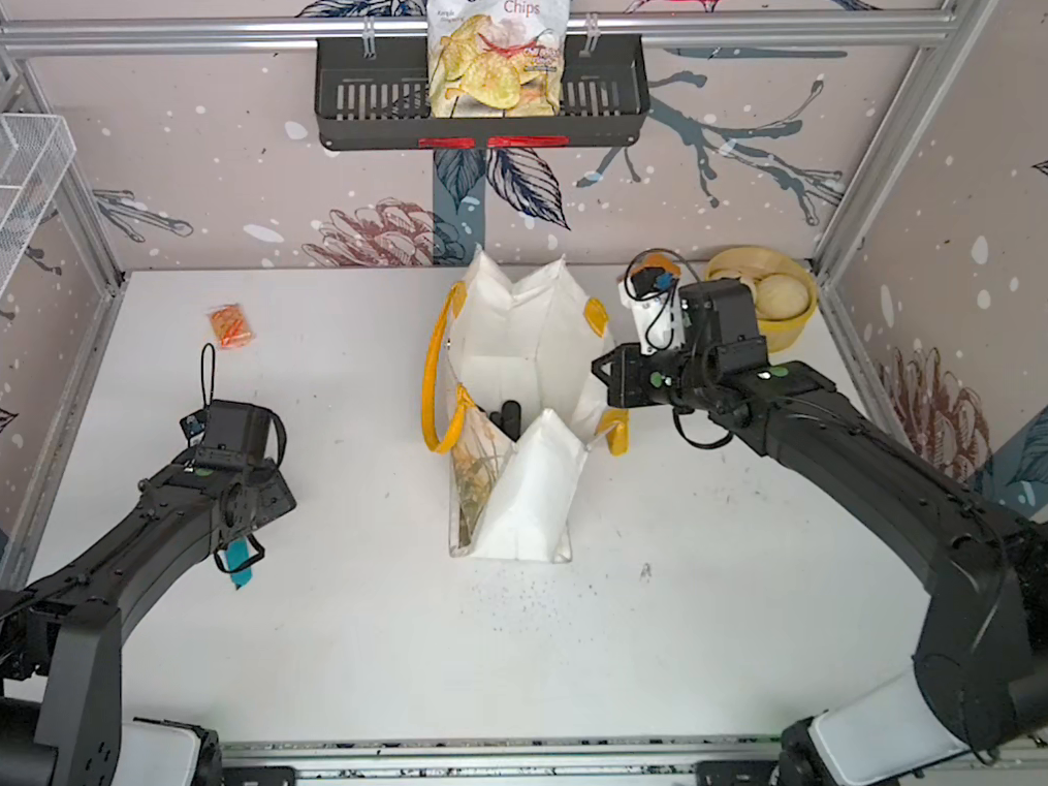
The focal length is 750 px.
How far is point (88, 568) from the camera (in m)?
0.500
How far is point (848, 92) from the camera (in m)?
1.061
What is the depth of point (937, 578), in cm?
45.6
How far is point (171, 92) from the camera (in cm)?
104.5
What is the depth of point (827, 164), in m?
1.158
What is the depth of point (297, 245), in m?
1.243
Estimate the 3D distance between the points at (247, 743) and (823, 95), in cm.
111.4
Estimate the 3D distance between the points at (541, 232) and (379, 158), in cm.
29.7
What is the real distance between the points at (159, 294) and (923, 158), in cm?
116.5
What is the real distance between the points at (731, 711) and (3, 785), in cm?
70.6
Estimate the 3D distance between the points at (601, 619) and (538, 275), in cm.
41.1
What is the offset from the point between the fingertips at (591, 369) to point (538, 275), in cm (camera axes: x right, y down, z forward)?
-5.8, -11.3, 2.8
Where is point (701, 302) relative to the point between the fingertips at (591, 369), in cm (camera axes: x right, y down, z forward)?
6.1, -7.1, -19.3
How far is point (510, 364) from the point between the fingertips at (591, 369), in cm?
22.2
